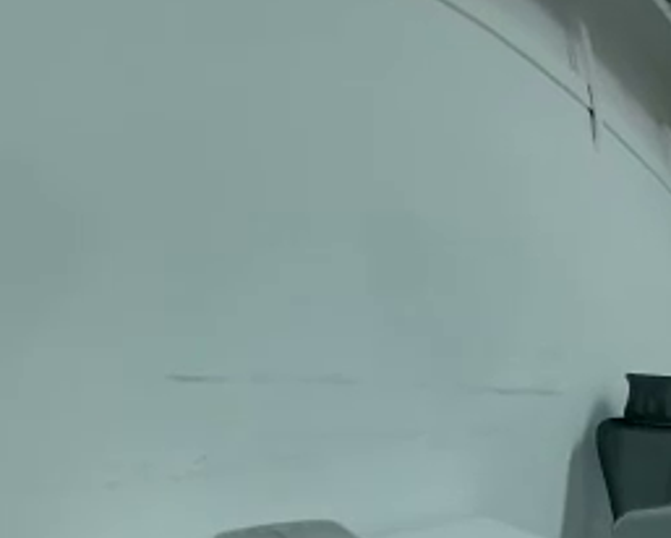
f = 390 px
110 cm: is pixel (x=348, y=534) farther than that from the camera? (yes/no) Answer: No
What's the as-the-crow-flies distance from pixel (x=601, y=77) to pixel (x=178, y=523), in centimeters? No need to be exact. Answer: About 228 cm, straight-line.
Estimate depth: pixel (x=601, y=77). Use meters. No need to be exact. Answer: Estimated at 1.65 m.
